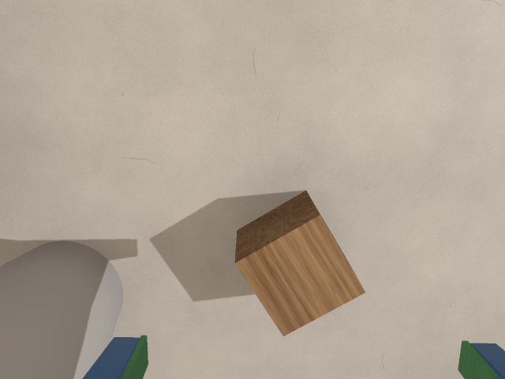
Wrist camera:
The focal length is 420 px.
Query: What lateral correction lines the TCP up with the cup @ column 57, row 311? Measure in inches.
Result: Left: 3 inches.
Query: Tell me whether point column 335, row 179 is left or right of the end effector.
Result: Right.
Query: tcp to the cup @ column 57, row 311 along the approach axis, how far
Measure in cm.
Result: Approximately 4 centimeters.
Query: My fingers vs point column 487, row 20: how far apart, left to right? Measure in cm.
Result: Right: 9 centimeters.
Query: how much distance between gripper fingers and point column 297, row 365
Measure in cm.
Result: Approximately 13 centimeters.
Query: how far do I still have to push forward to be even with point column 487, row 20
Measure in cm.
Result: Approximately 10 centimeters.
